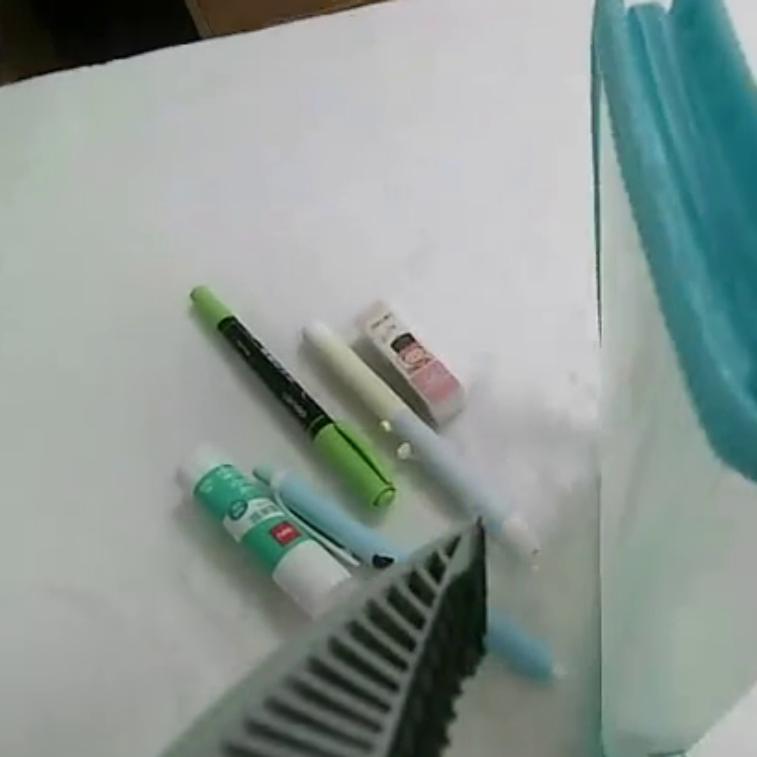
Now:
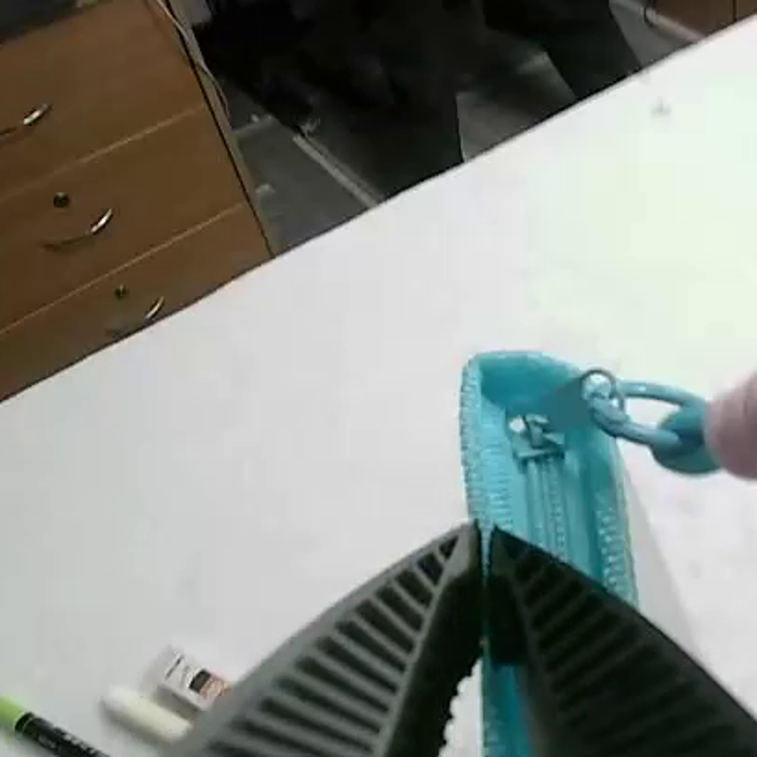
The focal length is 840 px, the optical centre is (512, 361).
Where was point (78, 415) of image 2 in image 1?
[355, 51]
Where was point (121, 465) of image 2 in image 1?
[384, 114]
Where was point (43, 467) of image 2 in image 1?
[307, 90]
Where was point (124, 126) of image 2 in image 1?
out of view
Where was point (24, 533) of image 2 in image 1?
[273, 147]
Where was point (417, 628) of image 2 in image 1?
on the gripper
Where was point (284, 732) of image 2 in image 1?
on the gripper
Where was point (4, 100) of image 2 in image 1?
out of view
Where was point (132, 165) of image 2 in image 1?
out of view
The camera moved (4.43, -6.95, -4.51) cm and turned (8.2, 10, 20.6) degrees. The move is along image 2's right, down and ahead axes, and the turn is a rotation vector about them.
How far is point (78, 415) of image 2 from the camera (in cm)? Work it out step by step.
In image 1: (355, 51)
Lens distortion: small
Corrected for the turn = (355, 51) rotated by (-8.2, -10, -20.6) degrees = (126, 267)
Disparity in y = 267 − 415 = -148 px
Pixels from centre = 267 − 361 = -94 px
Depth = (focal length × move down − pixels from centre × move ahead) ÷ disparity = (840 × (-6.95) − (-94) × (-4.51)) ÷ (-148) = (-5838 − 423.94) ÷ (-148) = -6261.94 ÷ (-148) = 42.3 cm
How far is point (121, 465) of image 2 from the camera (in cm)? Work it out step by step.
In image 1: (384, 114)
Lens distortion: small
Corrected for the turn = (384, 114) rotated by (-8.2, -10, -20.6) degrees = (176, 317)
Disparity in y = 317 − 465 = -148 px
Pixels from centre = 317 − 361 = -44 px
Depth = (focal length × move down − pixels from centre × move ahead) ÷ disparity = (840 × (-6.95) − (-44) × (-4.51)) ÷ (-148) = (-5838 − 198.44) ÷ (-148) = -6036.44 ÷ (-148) = 40.8 cm
